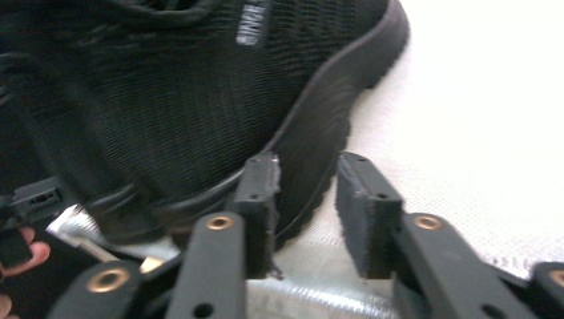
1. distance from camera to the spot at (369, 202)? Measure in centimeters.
7.6 centimeters.
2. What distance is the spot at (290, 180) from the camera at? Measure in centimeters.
16.3 centimeters.
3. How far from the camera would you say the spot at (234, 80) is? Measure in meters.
0.151 meters.
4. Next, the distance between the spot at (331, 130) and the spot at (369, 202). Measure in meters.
0.109 meters.
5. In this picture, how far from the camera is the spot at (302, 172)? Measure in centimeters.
16.8 centimeters.
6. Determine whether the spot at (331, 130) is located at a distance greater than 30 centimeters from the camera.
No.
